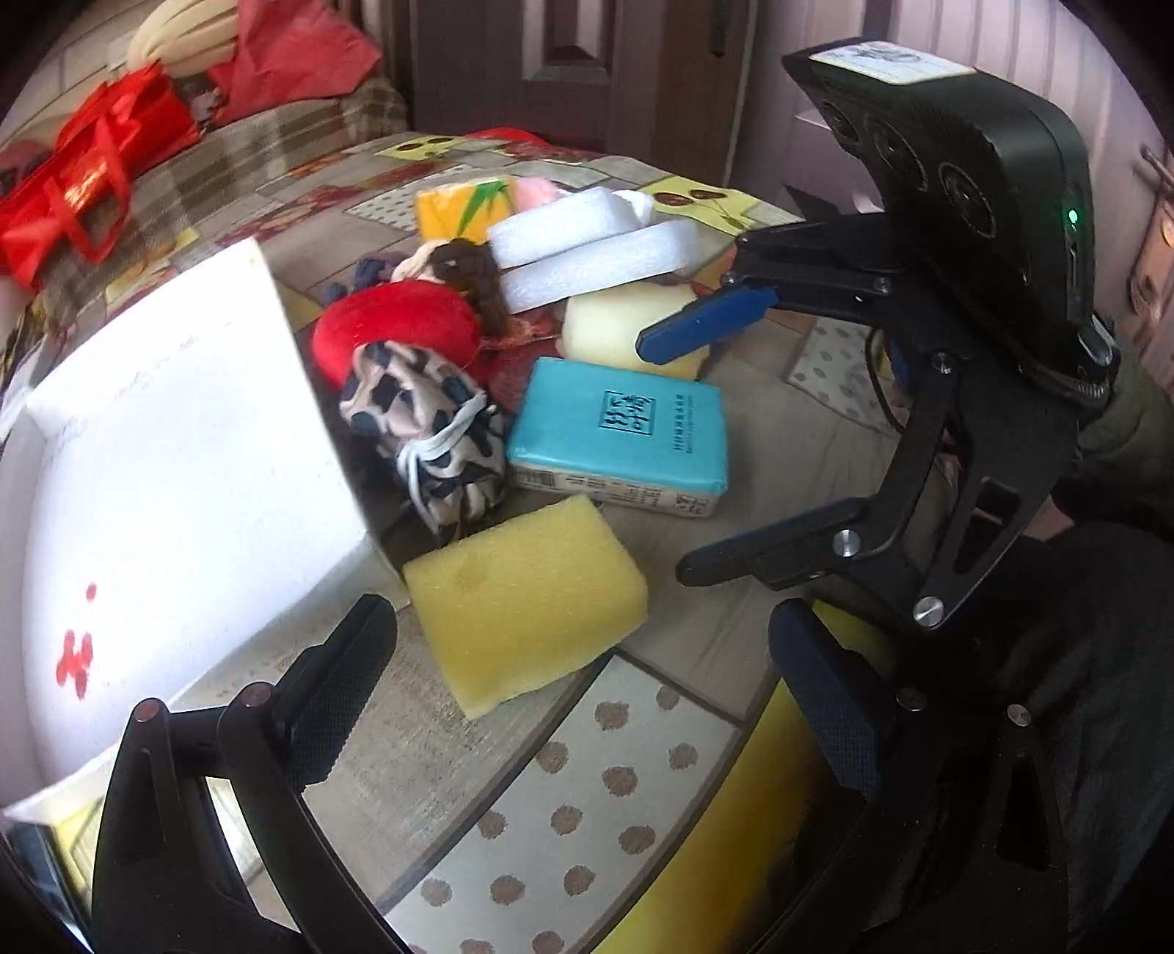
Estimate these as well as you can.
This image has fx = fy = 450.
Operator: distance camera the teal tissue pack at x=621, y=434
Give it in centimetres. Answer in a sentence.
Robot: The teal tissue pack at x=621, y=434 appears at a camera distance of 16.3 centimeters.
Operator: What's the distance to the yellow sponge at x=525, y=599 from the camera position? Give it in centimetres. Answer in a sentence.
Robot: The z-distance from the camera to the yellow sponge at x=525, y=599 is 12.2 centimeters.
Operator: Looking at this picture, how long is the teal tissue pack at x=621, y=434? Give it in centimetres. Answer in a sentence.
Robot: The physical length of the teal tissue pack at x=621, y=434 comes to roughly 7.9 centimeters.
